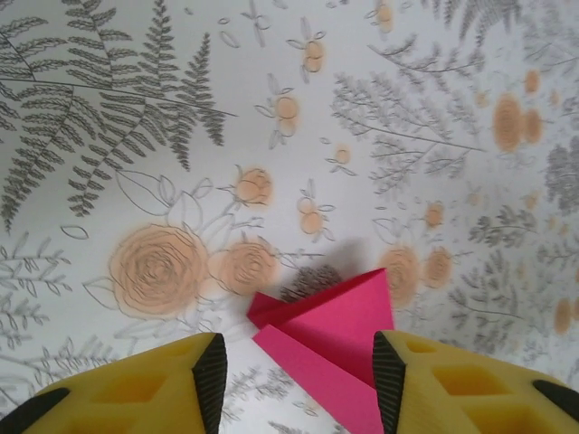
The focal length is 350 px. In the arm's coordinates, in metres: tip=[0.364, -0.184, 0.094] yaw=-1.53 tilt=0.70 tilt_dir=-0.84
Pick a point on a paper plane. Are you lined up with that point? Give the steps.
Paper plane: pixel (336, 333)
Going straight down, the gripper lands at: (202, 289)
Gap right in the picture: about 0.061 m
Gap up in the picture: about -0.027 m
Picture right, in the arm's axes = (cos(yaw), sin(yaw)) = (cos(-1.53), sin(-1.53)) = (0.041, -0.999)
Picture up, in the arm's axes = (-sin(yaw), cos(yaw)) = (0.999, 0.041)
Move = gap right * picture right + gap up * picture up = 0.061 * (0.041, -0.999) + (-0.027) * (0.999, 0.041) = (-0.024, -0.062) m
New position = tip + move = (0.364, -0.184) + (-0.024, -0.062) = (0.340, -0.246) m
Distance to move = sqrt((-0.024)^2 + (-0.062)^2) = 0.066 m
Lined up (within 0.02 m)? 0.066 >= 0.02, so no
